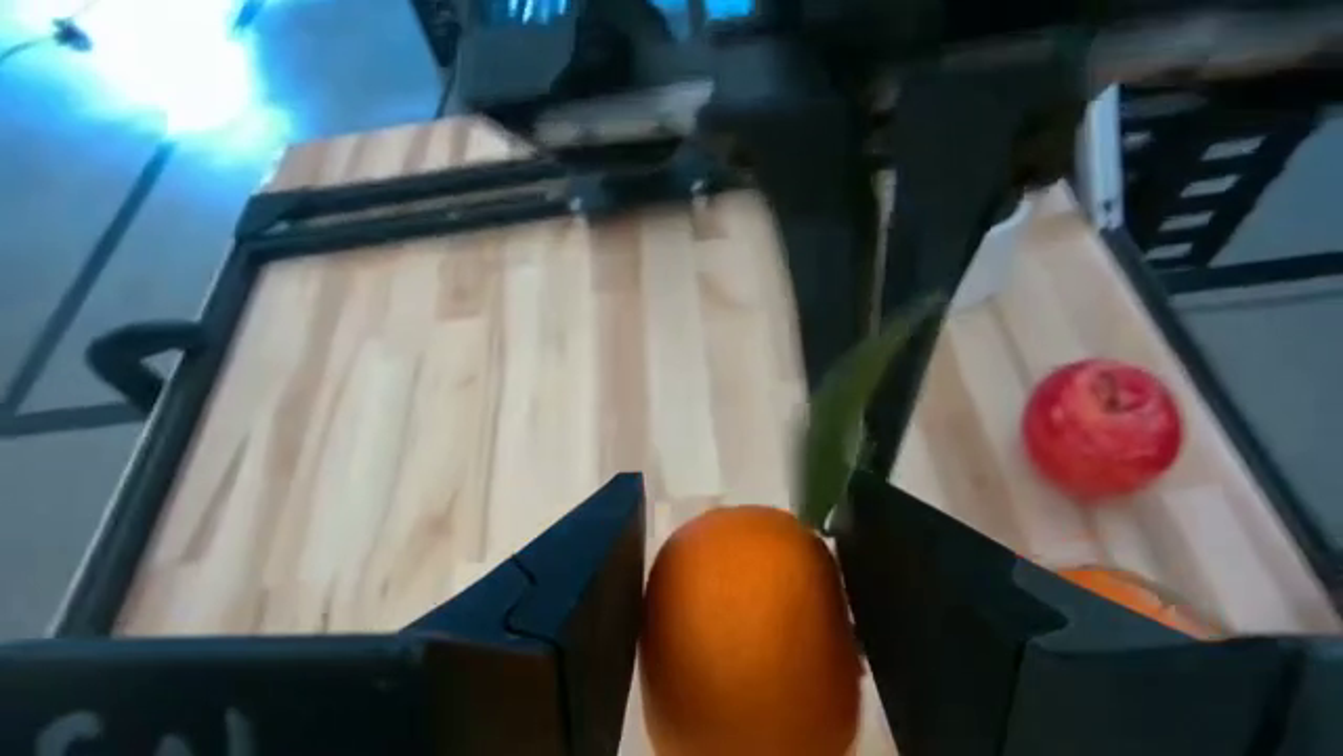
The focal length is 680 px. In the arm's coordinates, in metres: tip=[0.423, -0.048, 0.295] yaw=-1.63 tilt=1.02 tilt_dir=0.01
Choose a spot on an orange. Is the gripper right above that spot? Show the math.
Orange: pixel (748, 612)
Spot straight below the gripper: (740, 503)
Gap right in the image ≈ 0.000 m
Gap up in the image ≈ -0.021 m
Image right, in the arm's axes = (cos(yaw), sin(yaw)) = (cos(-1.63), sin(-1.63)) = (-0.059, -0.998)
Image up, in the arm's axes = (-sin(yaw), cos(yaw)) = (0.998, -0.059)
Move = gap right · image right + gap up · image up = 0.000 · (-0.059, -0.998) + (-0.021) · (0.998, -0.059) = (-0.021, 0.001) m
Target = tip + move = (0.423, -0.048) + (-0.021, 0.001) = (0.402, -0.047) m
Length of the move = √((-0.021)² + 0.001²) = 0.021 m
Lined up (within 0.02 m)? 0.021 ≥ 0.02, so no
